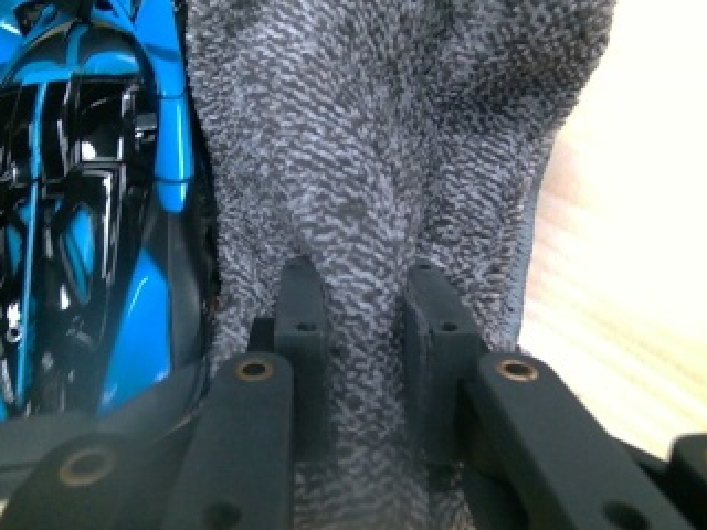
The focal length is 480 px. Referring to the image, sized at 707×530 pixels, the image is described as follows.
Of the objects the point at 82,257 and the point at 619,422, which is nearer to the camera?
the point at 82,257

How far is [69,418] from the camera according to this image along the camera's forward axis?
0.276 feet

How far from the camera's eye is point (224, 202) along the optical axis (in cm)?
10.2

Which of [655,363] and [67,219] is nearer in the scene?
[67,219]

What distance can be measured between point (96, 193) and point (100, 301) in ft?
0.079

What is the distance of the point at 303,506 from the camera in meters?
0.072

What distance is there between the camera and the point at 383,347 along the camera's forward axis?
7.7 cm

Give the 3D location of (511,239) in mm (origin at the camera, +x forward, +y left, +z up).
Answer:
(96, -30, 5)

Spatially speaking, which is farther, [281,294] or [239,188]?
[239,188]

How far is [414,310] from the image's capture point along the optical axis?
0.075 m

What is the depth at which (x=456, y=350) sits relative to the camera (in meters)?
0.069

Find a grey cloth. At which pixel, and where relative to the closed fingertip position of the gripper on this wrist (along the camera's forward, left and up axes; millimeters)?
[398,144], offset (-26, -9, 28)

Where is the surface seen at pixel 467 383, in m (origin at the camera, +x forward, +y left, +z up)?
(0.068, -0.016, -0.016)

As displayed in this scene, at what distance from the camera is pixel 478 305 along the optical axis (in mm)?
92

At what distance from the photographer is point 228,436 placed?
51 mm

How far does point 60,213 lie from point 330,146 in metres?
0.061

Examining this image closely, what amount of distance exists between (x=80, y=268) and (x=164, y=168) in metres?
0.030

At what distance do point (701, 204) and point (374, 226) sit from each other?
0.380 feet
